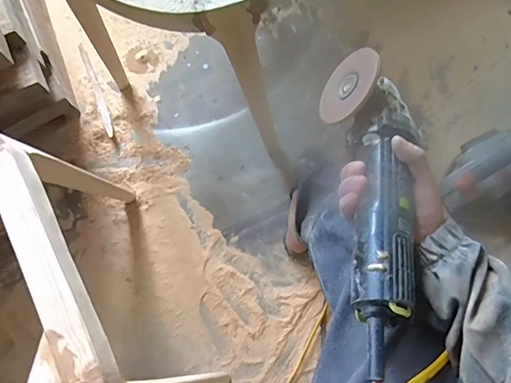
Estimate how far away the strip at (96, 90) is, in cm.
117.3
